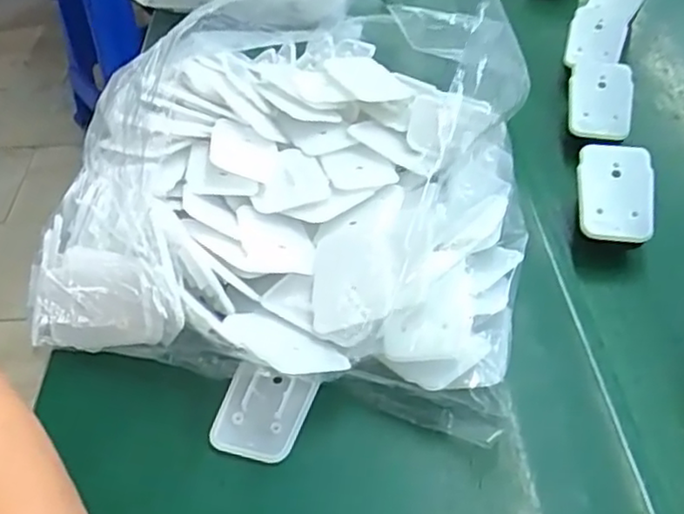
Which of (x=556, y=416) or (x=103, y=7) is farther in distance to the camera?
(x=103, y=7)

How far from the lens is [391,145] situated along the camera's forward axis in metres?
0.447

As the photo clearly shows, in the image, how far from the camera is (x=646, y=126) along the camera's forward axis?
19.06 inches

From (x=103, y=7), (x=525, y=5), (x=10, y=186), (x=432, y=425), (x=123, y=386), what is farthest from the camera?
(x=10, y=186)

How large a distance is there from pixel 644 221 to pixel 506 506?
7.46 inches

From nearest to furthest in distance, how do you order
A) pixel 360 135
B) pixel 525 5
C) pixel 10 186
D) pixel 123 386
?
1. pixel 123 386
2. pixel 360 135
3. pixel 525 5
4. pixel 10 186

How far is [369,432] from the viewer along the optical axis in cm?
33.5

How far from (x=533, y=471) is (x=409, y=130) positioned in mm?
232

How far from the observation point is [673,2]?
53.05 inches

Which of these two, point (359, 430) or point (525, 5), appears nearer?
point (359, 430)

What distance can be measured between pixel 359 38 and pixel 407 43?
45mm

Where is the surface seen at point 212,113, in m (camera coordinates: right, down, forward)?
(-0.087, -0.097, 0.458)

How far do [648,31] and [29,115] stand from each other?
4.782 ft

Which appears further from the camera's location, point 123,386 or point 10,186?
point 10,186

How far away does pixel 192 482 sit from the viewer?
32.4 centimetres

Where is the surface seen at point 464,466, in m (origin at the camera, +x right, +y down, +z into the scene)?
(0.058, 0.099, 0.320)

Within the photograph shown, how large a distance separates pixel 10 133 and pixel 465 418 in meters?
1.704

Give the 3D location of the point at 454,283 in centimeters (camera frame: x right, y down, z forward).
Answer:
(5.8, 1.4, 34.6)

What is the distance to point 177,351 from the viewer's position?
360mm

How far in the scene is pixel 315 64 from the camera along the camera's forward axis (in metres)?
0.514

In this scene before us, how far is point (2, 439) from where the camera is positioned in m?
0.267

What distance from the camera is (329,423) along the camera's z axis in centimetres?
33.9
